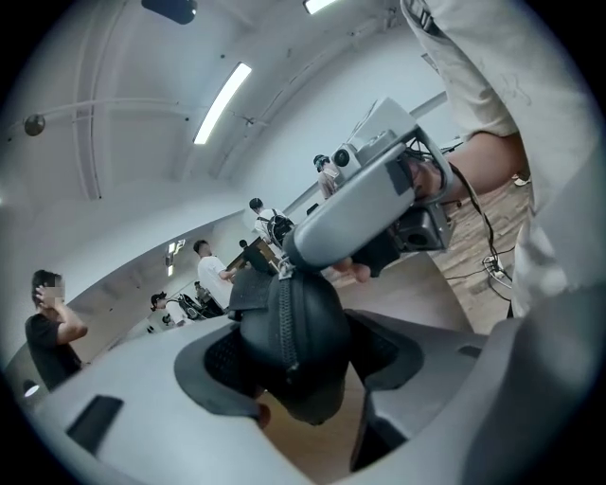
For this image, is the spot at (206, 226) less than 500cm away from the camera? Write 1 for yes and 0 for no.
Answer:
1
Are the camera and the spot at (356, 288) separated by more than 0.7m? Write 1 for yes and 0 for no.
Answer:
0
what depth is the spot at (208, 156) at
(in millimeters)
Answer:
Approx. 2416mm
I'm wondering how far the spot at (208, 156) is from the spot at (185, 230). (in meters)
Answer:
Approx. 1.618m
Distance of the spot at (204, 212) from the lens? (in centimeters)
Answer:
Approx. 247.4cm
